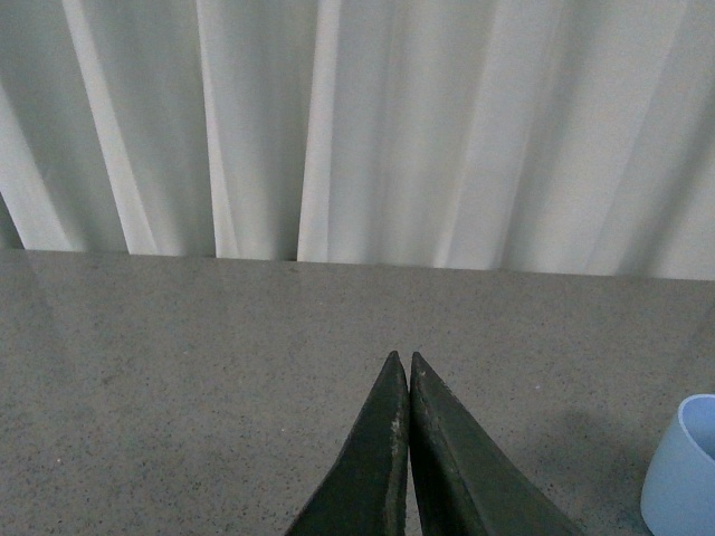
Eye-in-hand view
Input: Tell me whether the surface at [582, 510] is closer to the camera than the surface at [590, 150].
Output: yes
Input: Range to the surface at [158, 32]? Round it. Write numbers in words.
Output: fifty-three centimetres
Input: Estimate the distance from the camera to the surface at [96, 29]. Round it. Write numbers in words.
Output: forty-nine centimetres
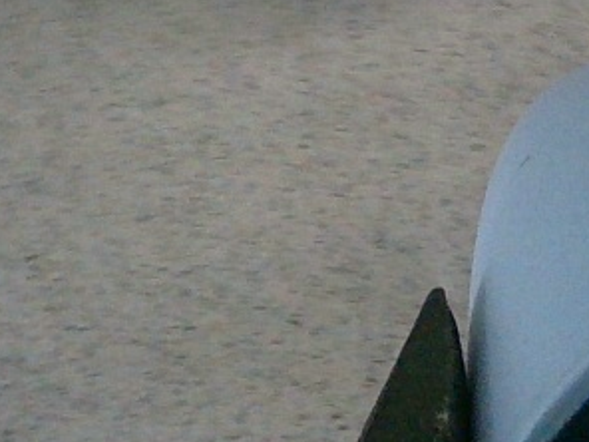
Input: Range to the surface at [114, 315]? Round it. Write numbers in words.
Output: thirty-three centimetres
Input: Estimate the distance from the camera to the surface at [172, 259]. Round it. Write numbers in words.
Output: thirty-three centimetres
